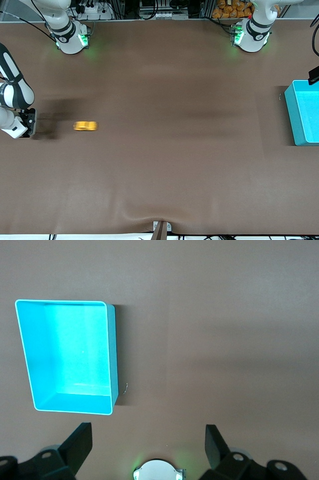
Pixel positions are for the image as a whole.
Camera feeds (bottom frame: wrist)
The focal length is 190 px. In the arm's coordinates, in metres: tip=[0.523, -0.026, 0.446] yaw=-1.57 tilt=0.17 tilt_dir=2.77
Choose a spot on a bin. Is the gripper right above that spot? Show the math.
Bin: pixel (112, 355)
Where the gripper would land: (166, 345)
Gap right in the image ≈ -0.162 m
Gap up in the image ≈ -0.021 m
Image right, in the arm's axes = (cos(yaw), sin(yaw)) = (cos(-1.57), sin(-1.57)) = (0.001, -1.000)
Image up, in the arm's axes = (-sin(yaw), cos(yaw)) = (1.000, 0.001)
Move = gap right × image right + gap up × image up = -0.162 × (0.001, -1.000) + (-0.021) × (1.000, 0.001) = (-0.021, 0.162) m
Goal = tip + move = (0.523, -0.026) + (-0.021, 0.162) = (0.502, 0.136) m
Distance to move = √((-0.021)² + 0.162²) = 0.163 m
Lined up (within 0.02 m)? 0.163 ≥ 0.02, so no
